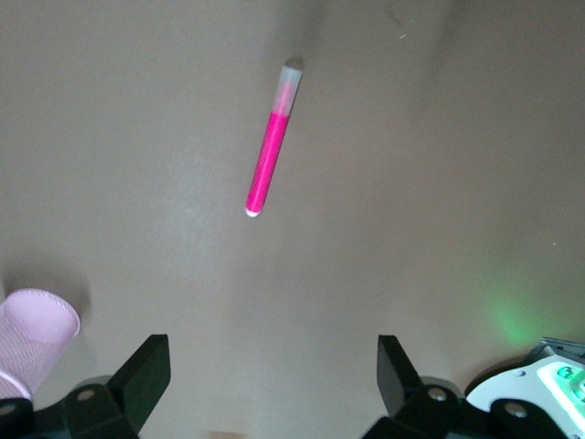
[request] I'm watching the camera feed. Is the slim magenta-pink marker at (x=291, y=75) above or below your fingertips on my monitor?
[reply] above
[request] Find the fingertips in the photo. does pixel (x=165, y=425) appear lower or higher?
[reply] lower
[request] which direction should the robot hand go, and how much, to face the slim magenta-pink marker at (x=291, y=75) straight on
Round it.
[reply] right by 1 cm; up by 17 cm
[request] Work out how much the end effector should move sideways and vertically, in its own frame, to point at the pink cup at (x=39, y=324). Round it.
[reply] left by 26 cm; down by 6 cm
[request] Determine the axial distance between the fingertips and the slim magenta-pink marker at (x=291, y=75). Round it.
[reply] about 13 cm
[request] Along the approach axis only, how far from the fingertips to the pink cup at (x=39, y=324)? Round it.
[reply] about 20 cm
